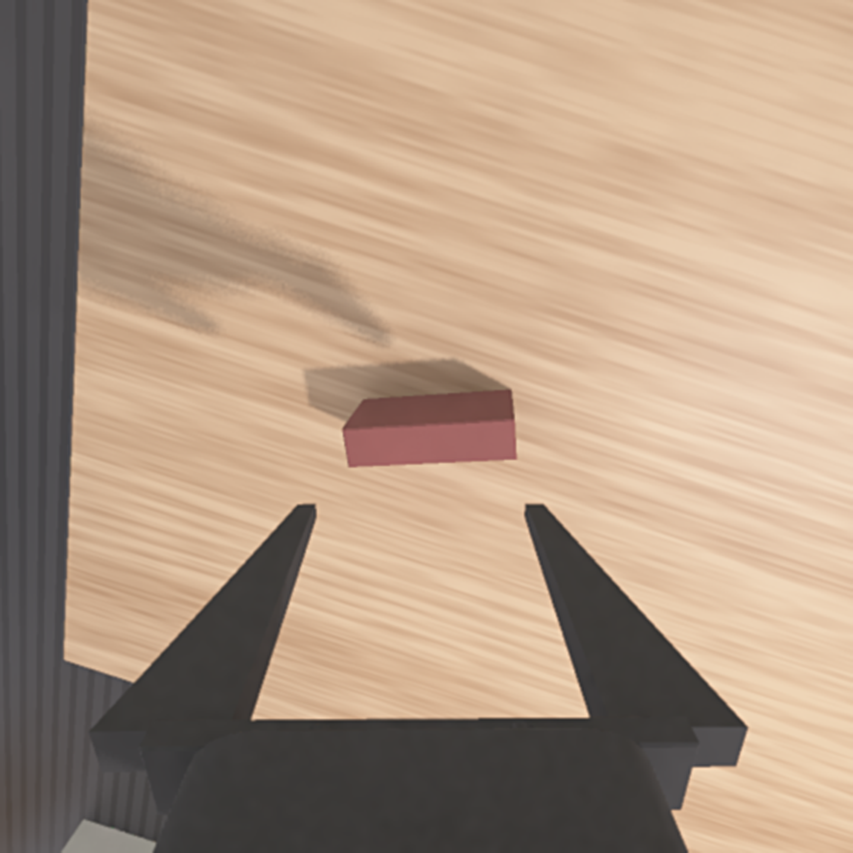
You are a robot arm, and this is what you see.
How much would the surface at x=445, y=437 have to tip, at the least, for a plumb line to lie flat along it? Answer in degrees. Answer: 90
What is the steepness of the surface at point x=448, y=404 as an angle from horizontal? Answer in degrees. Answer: 90
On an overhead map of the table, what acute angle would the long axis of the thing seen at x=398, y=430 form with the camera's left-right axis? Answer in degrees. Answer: 6
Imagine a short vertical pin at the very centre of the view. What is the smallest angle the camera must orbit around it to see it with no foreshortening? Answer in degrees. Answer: 68
